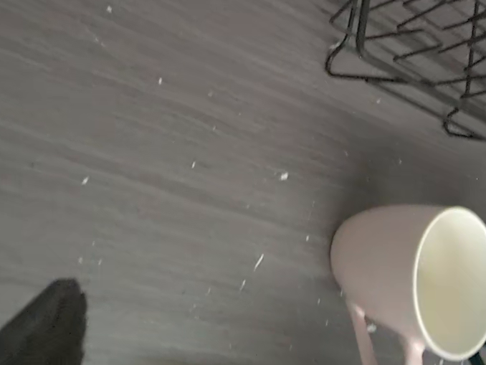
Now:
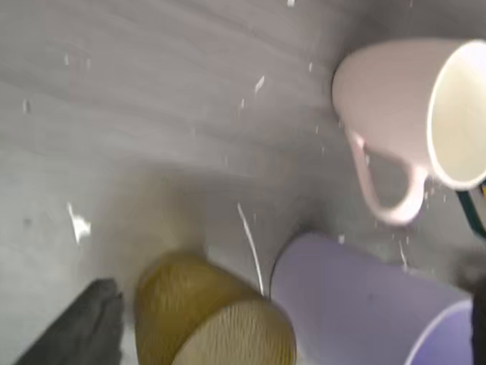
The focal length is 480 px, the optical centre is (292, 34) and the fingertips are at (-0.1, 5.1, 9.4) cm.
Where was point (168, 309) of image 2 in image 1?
out of view
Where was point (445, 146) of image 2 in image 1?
[434, 318]
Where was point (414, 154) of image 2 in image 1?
[407, 328]
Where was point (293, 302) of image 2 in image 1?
out of view
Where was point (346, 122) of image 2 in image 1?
[346, 292]
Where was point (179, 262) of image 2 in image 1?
out of view
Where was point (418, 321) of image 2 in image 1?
out of view
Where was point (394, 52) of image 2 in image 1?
[380, 220]
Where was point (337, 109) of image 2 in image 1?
[337, 278]
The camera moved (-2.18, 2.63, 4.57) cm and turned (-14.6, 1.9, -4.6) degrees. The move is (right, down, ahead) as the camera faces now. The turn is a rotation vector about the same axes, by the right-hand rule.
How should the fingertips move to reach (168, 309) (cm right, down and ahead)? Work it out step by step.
In image 1: out of view, so can't triangulate
Estimated depth ≈ 23.8 cm
Right of the camera ≈ -6.2 cm
Down from the camera ≈ 12.8 cm
From the fingertips = (right, down, depth) − fingertips = (-6.2, 12.8, 23.8) − (-0.1, 5.1, 9.4) = (-6.1, 7.7, 14.4) cm
Is that point where the fingertips would close? no
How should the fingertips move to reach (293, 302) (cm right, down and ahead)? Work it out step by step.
In image 1: out of view, so can't triangulate
Estimated depth ≈ 30.5 cm
Right of the camera ≈ 0.1 cm
Down from the camera ≈ 16.0 cm
From the fingertips = (right, down, depth) − fingertips = (0.1, 16.0, 30.5) − (-0.1, 5.1, 9.4) = (0.2, 10.9, 21.1) cm
Is that point where the fingertips would close? no
